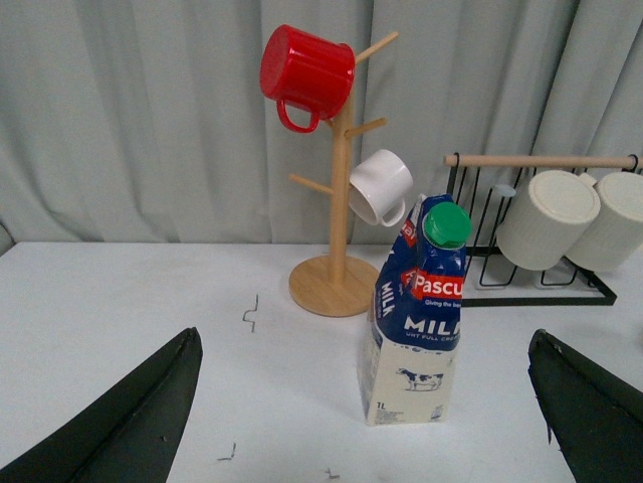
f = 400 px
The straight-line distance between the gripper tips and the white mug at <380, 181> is 15.0 in.
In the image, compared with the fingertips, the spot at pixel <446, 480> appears lower.
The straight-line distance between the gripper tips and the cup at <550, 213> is 15.4 in.
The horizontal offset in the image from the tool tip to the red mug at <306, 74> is 0.8 in to the left.
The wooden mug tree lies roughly 16.7 in from the fingertips.
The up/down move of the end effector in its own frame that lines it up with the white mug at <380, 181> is 3.8 in down.
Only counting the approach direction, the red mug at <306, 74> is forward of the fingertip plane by 12.1 in.
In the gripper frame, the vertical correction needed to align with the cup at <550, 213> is 4.2 in down.
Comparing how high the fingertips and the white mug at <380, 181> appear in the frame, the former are lower.
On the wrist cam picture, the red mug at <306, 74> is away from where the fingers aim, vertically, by 1.0 in up.
